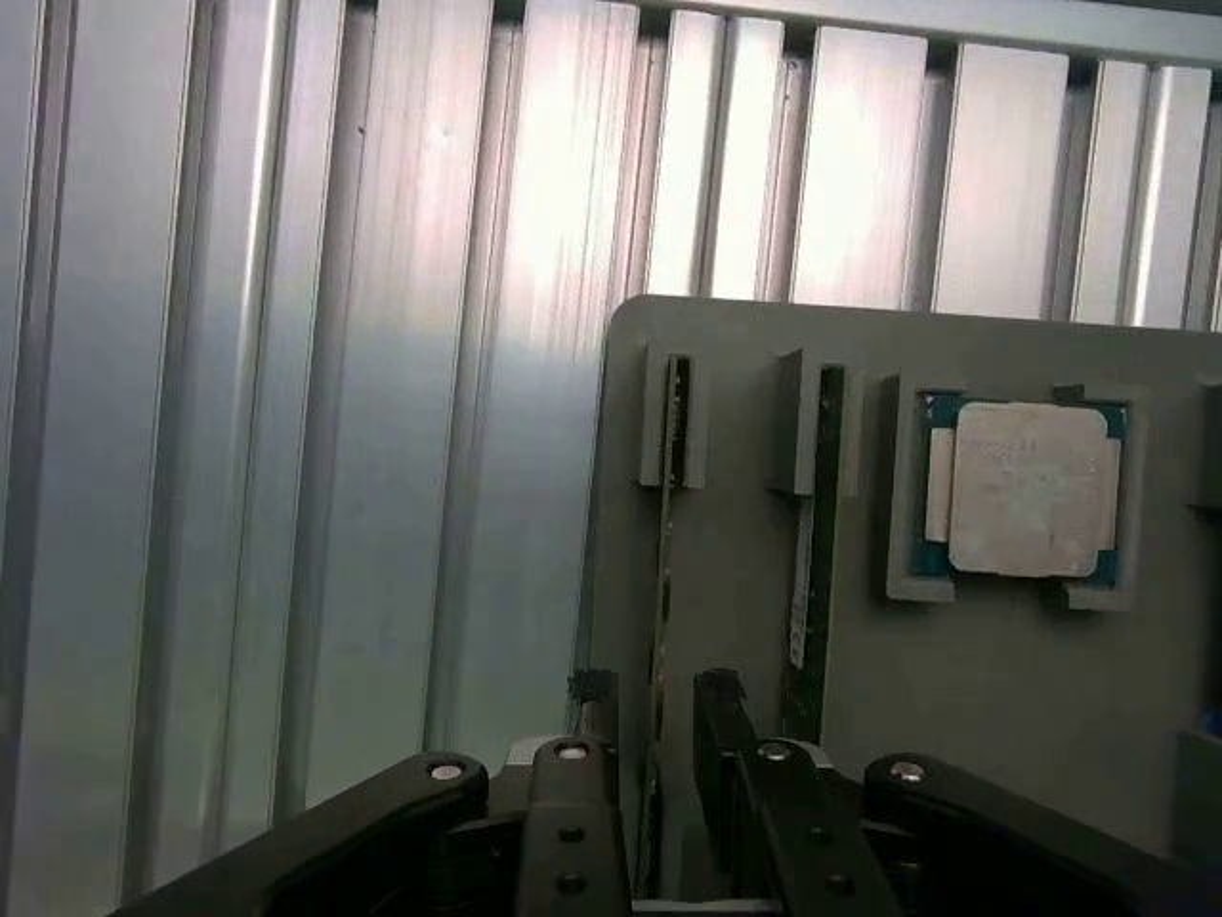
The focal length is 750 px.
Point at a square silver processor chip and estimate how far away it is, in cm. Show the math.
Location: (1028, 501)
Edge pixels: (1025, 575), (1036, 403)
Span in the image = sqrt((1036 - 1025)^2 + (575 - 403)^2) = 172 px
True span: about 4.3 cm
Distance from the camera = focal length * true span / span in the image = 750 * 4.3 / 172 = 18.8 cm
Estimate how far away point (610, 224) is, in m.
0.206
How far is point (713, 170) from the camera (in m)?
0.207
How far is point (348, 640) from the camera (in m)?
0.205
